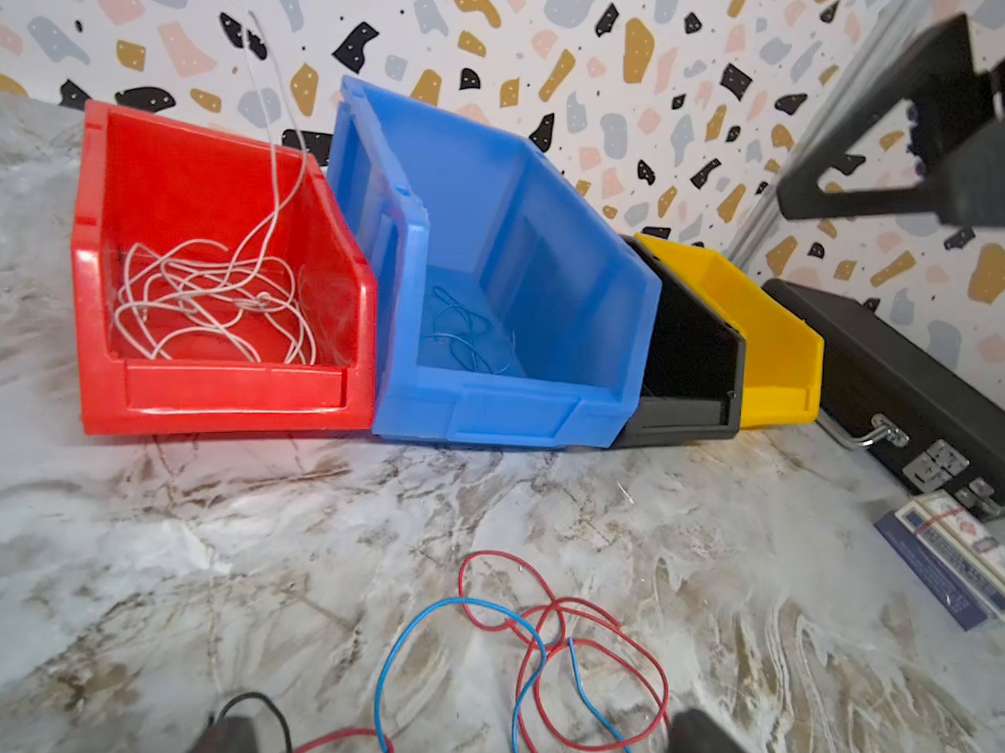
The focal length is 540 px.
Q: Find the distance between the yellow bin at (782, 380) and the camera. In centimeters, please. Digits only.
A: 47.4
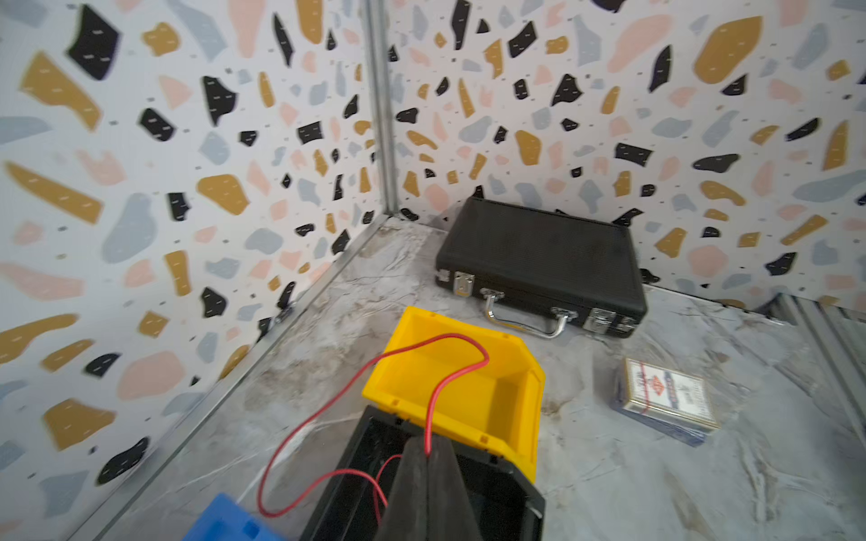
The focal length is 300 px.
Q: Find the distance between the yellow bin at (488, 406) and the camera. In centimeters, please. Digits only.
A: 36.6
